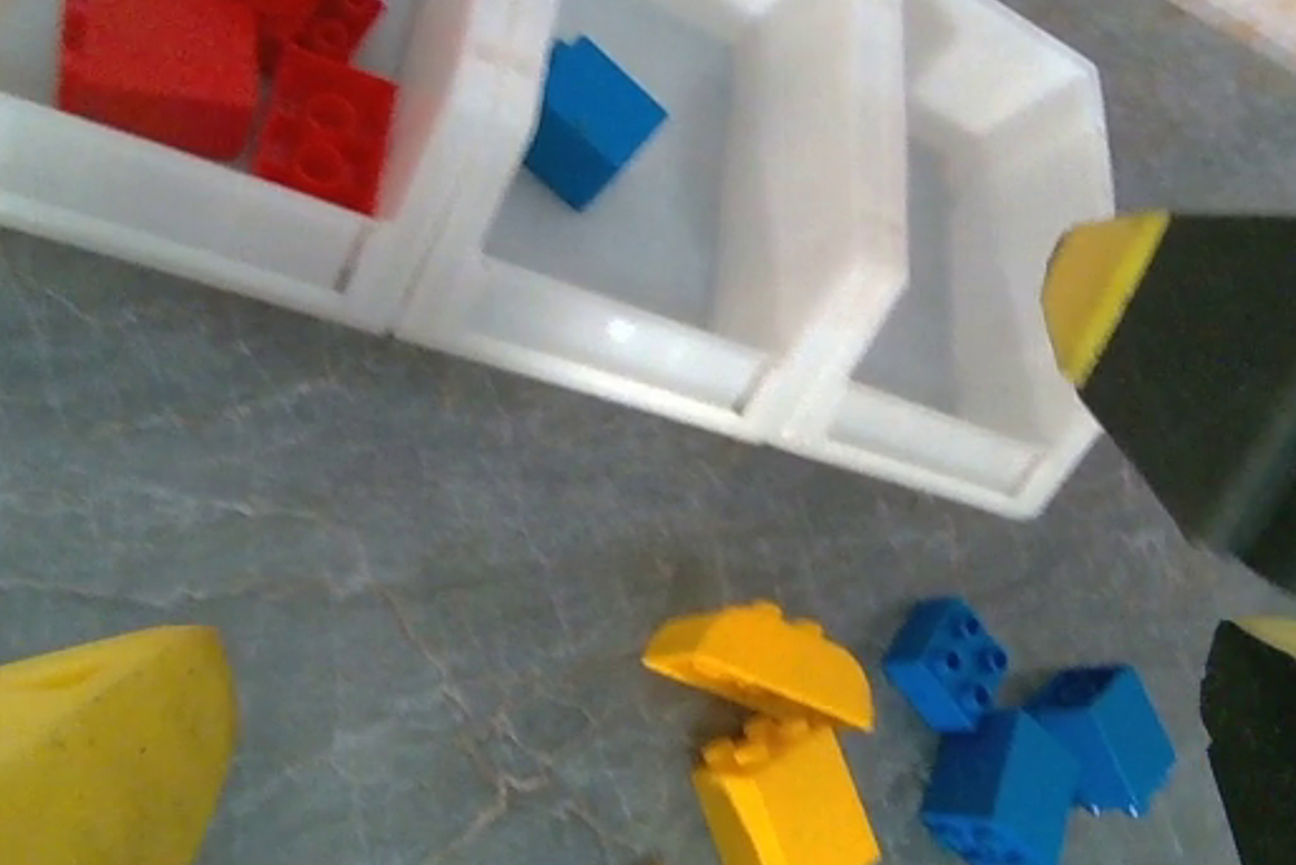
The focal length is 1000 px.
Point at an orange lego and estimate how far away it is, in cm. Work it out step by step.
Pixel: (752, 656)
Opposite edges: (669, 621), (870, 696)
Apparent size = sqrt((870 - 669)^2 + (696 - 621)^2) = 215 px
True size: about 6.4 cm
Distance = focal length * true size / apparent size = 1000 * 6.4 / 215 = 29.8 cm
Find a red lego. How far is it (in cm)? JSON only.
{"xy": [326, 127], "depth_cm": 27.2}
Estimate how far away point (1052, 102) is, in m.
0.405
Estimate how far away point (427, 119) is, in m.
0.244
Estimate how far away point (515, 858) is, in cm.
25.5
